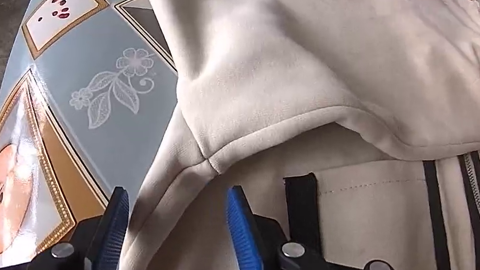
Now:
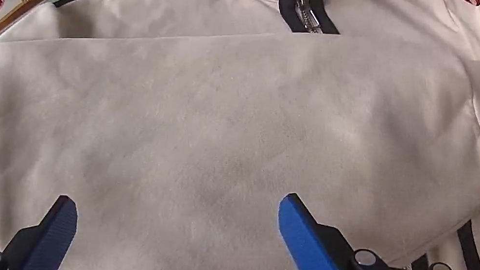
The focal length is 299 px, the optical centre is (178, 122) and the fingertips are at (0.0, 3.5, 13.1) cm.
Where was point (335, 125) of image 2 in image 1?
[414, 53]
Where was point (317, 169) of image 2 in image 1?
[400, 72]
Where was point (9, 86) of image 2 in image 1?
out of view
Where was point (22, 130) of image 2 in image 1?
out of view
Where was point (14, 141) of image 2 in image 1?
[192, 4]
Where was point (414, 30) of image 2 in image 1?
[457, 20]
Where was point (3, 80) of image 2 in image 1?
out of view
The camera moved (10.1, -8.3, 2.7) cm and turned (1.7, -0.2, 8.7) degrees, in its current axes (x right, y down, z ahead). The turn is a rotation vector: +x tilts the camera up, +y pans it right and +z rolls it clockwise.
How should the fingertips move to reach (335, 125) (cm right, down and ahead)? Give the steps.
In image 1: (414, 53)
Lens distortion: too large to triangulate
Depth by eye: about 15.6 cm
Right of the camera: about 9.1 cm
Down from the camera: about 0.2 cm
From the fingertips = (right, down, depth) - fingertips = (9.1, 0.2, 15.6) - (0.0, 3.5, 13.1) = (9.1, -3.3, 2.5) cm
Between the fingers? no
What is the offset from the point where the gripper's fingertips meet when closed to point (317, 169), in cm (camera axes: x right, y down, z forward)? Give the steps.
In image 1: (400, 72)
Lens distortion: too large to triangulate
Depth by eye: about 14.3 cm
Right of the camera: about 7.3 cm
Down from the camera: about 2.4 cm
From the fingertips = (right, down, depth) - fingertips = (7.3, 2.4, 14.3) - (0.0, 3.5, 13.1) = (7.3, -1.1, 1.2) cm
Between the fingers? no
